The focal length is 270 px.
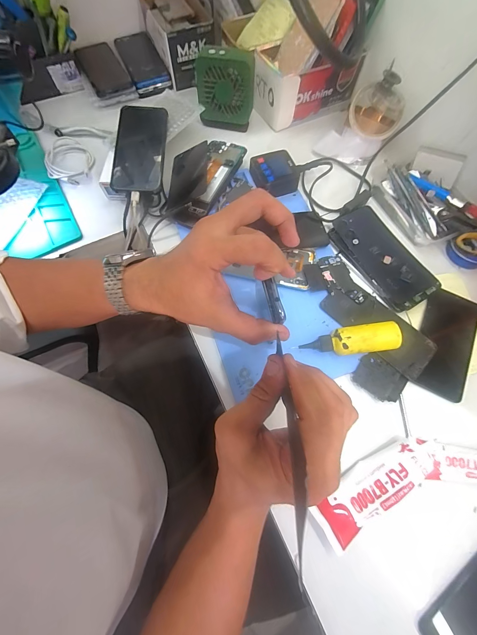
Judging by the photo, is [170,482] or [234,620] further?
[170,482]

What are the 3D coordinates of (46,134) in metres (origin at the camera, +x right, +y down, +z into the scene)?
(-0.361, -0.346, 0.516)

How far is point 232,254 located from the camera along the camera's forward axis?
0.655ft

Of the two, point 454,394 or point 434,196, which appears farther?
point 434,196

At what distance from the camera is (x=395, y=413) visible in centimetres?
35.2

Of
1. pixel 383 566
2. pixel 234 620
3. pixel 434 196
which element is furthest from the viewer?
pixel 434 196

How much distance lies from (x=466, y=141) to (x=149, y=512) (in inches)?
27.23

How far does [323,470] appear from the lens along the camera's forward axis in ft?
0.588

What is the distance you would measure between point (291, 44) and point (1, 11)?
50.0 centimetres

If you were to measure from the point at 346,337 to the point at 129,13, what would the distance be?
87.5cm

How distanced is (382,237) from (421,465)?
1.038 ft

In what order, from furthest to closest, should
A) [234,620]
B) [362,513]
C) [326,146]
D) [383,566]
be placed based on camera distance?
[326,146], [383,566], [362,513], [234,620]

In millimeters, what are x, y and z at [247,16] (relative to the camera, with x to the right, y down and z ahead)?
(17, -561, 509)

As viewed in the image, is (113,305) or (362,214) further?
(362,214)

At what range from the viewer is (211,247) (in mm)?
199

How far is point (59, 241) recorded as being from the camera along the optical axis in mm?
434

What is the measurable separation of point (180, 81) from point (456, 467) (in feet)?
2.611

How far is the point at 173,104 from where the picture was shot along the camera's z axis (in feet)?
1.556

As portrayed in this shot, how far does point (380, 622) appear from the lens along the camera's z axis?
294 mm

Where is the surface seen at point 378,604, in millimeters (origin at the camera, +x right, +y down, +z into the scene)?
(158, 322, 307)

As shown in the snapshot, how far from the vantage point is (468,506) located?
1.061 feet

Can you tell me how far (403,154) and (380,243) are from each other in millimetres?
201

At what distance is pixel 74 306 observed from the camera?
290 mm
